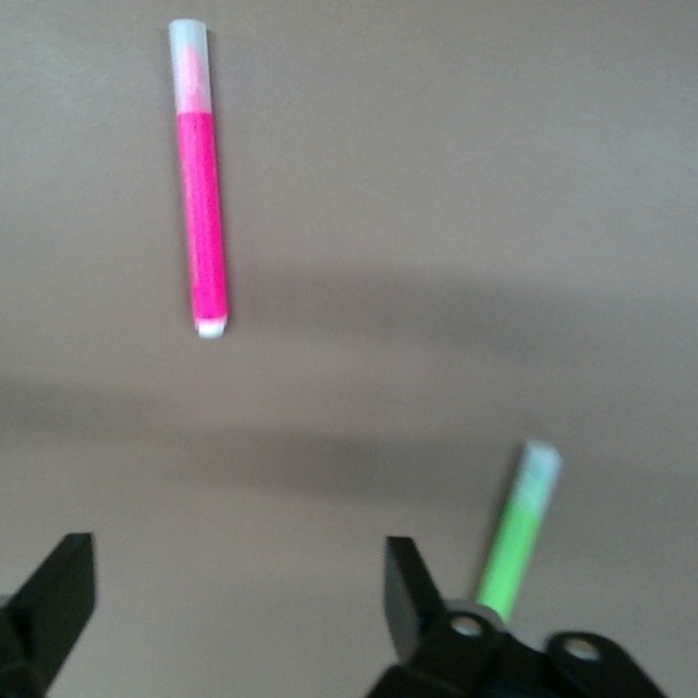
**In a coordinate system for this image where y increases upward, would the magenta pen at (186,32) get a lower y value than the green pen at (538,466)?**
no

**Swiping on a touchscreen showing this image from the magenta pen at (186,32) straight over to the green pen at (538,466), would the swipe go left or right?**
right

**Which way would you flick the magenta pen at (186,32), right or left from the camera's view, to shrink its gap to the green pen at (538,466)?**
right

